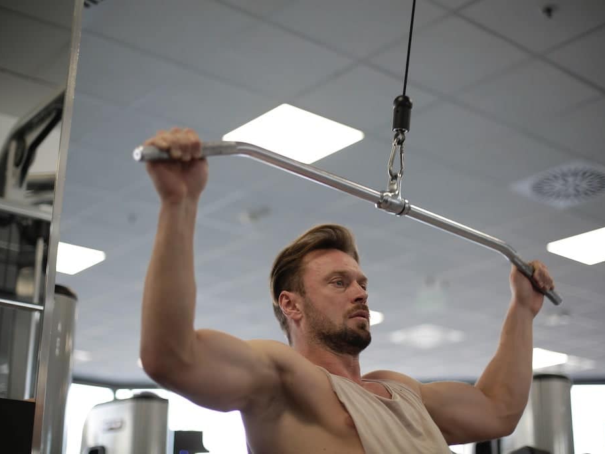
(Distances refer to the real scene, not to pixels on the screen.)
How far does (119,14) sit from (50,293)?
163cm

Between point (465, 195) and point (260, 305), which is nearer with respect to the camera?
point (465, 195)

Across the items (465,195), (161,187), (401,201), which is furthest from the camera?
(465,195)

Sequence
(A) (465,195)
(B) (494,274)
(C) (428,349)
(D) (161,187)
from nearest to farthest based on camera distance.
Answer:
(D) (161,187), (A) (465,195), (B) (494,274), (C) (428,349)

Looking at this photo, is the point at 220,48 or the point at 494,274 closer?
the point at 220,48

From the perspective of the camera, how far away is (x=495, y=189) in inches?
188

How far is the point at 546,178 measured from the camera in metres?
4.64

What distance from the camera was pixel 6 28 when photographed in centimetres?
204

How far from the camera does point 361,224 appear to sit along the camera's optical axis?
17.6 feet

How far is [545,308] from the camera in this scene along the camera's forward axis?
7.08m

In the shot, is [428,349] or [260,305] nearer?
[260,305]

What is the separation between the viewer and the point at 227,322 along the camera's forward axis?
26.2 ft

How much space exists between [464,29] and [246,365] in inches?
91.4

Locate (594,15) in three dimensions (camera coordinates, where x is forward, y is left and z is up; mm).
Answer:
(3226, -1165, 842)

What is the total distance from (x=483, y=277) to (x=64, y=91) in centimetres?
488

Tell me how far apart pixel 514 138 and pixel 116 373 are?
25.5 feet

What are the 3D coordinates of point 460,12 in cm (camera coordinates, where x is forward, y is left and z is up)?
(320, -62, 84)

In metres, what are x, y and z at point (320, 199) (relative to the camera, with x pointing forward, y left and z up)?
(4.98, -0.11, 0.17)

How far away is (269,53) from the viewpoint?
3.49m

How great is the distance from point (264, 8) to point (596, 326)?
5702 millimetres

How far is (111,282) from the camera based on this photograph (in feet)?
22.4

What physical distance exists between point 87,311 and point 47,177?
594cm

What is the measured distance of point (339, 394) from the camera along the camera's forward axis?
1.51 meters
